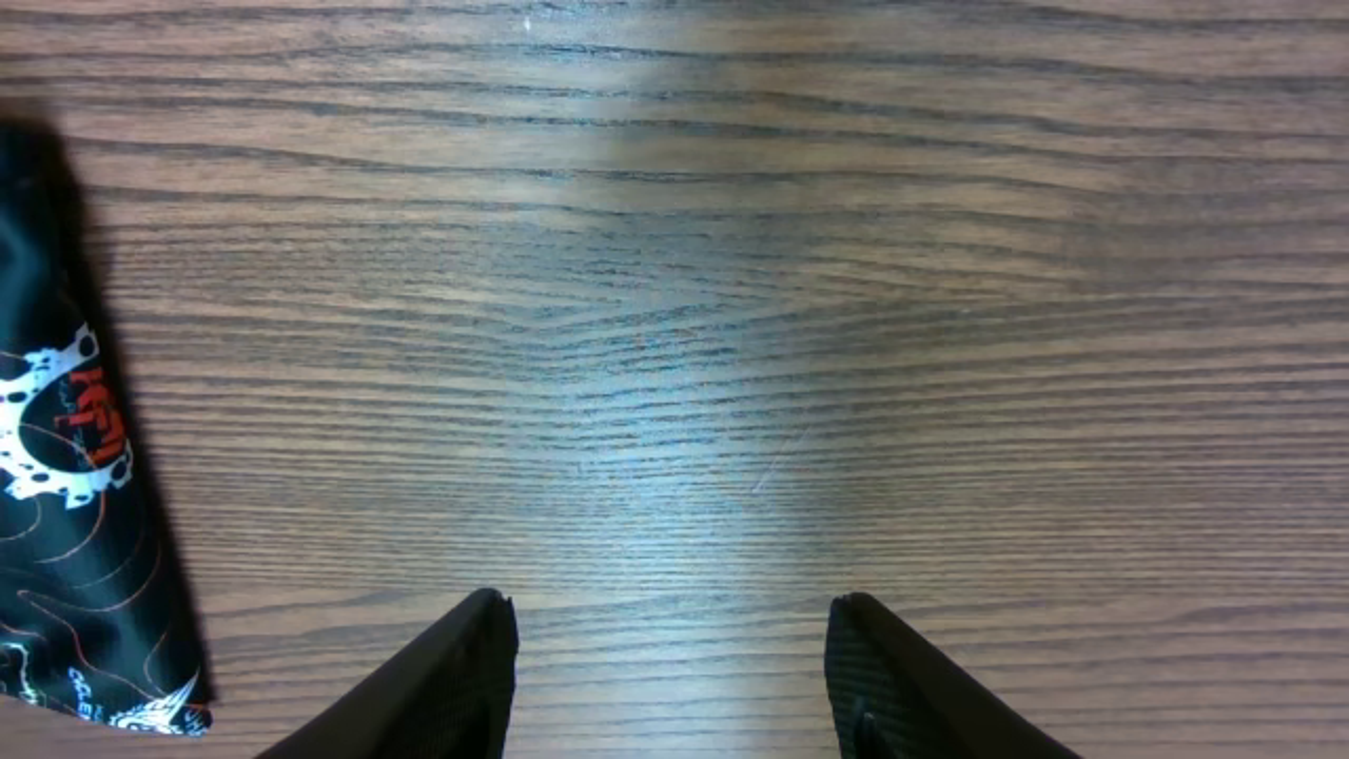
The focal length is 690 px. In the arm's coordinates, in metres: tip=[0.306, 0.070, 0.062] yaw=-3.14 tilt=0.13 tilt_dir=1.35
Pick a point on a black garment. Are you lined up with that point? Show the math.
Black garment: at (100, 646)
Going straight down, the gripper lands at: (679, 367)
Gap right in the picture ≈ -0.166 m
Gap up in the picture ≈ -0.091 m
Picture right, in the arm's axes = (cos(yaw), sin(yaw)) = (cos(-3.14), sin(-3.14)) = (-1.000, -0.002)
Picture up, in the arm's axes = (-sin(yaw), cos(yaw)) = (0.002, -1.000)
Move = gap right × picture right + gap up × picture up = -0.166 × (-1.000, -0.002) + (-0.091) × (0.002, -1.000) = (0.166, 0.091) m
New position = tip + move = (0.306, 0.070) + (0.166, 0.091) = (0.472, 0.161) m
Length of the move = √(0.166² + 0.091²) = 0.189 m
Lined up (within 0.02 m)? 0.189 ≥ 0.02, so no
